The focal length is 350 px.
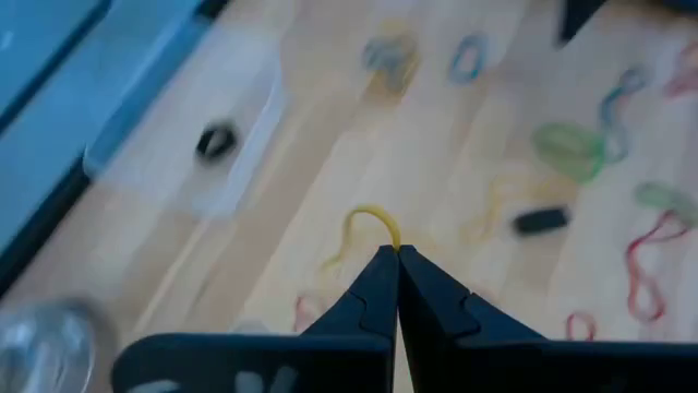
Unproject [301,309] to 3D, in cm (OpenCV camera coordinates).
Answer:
(-5.3, 11.4, 37.0)

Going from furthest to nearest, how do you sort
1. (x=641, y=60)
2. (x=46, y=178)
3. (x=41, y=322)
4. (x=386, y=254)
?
(x=641, y=60), (x=46, y=178), (x=41, y=322), (x=386, y=254)

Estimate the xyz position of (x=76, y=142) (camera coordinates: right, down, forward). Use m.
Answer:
(-0.342, -0.072, 0.433)

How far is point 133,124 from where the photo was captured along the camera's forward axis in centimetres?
44.1

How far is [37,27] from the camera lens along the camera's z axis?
48.7 cm

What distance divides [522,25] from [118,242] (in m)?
0.580

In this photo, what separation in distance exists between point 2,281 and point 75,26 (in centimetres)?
34.6

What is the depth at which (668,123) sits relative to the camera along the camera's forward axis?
0.425 meters

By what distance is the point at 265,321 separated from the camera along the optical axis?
14.45 inches

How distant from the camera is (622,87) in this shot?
0.443 metres

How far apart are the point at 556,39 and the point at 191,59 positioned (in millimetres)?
490

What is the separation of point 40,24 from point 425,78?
0.537 m

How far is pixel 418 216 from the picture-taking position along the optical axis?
398 millimetres

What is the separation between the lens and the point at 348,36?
47.7 cm

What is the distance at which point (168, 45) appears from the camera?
1.562 ft

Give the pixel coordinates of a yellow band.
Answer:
[384, 216]

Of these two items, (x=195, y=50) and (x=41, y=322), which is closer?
(x=41, y=322)

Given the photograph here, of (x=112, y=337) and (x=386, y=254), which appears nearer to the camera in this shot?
(x=386, y=254)
